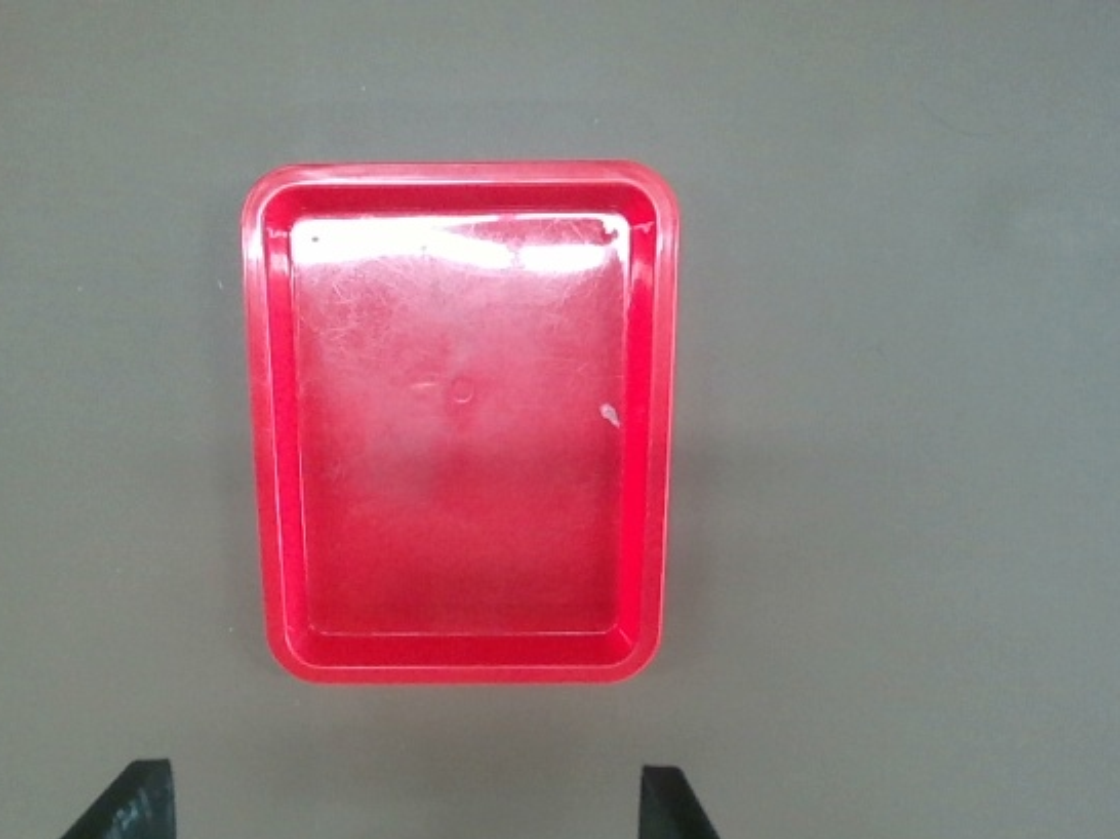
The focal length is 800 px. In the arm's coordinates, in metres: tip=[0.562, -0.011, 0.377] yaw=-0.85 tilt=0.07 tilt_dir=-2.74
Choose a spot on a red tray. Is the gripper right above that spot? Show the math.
Red tray: pixel (464, 429)
Spot straight below the gripper: (459, 483)
Error right in the picture ≈ 0.005 m
Error up in the picture ≈ 0.037 m
Picture right, in the arm's axes = (cos(yaw), sin(yaw)) = (cos(-0.85), sin(-0.85)) = (0.660, -0.751)
Picture up, in the arm's axes = (-sin(yaw), cos(yaw)) = (0.751, 0.660)
Move = error right * picture right + error up * picture up = 0.005 * (0.660, -0.751) + 0.037 * (0.751, 0.660) = (0.031, 0.021) m
Goal = tip + move = (0.562, -0.011) + (0.031, 0.021) = (0.593, 0.010) m
Length of the move = sqrt(0.031^2 + 0.021^2) = 0.037 m
Lined up (within 0.02 m)? 0.037 >= 0.02, so no
